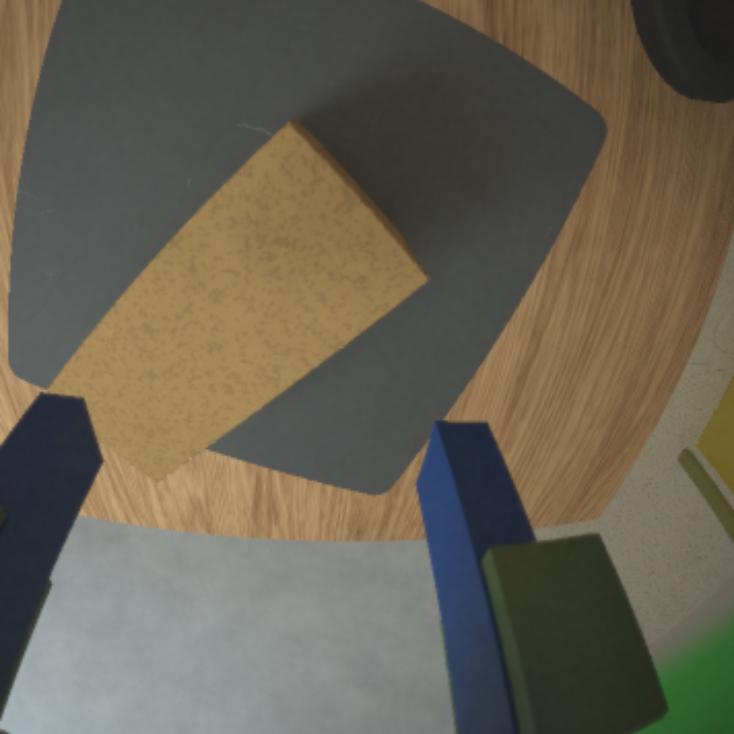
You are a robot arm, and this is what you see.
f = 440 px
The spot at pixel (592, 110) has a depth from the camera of 16.7 centimeters.
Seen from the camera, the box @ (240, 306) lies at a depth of 14.1 centimeters.
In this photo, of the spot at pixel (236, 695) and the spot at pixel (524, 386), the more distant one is the spot at pixel (236, 695).
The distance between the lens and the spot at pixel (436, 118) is 16.5 centimeters.
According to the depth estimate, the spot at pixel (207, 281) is 13.5 centimeters from the camera.
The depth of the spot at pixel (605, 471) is 31.6 centimeters.
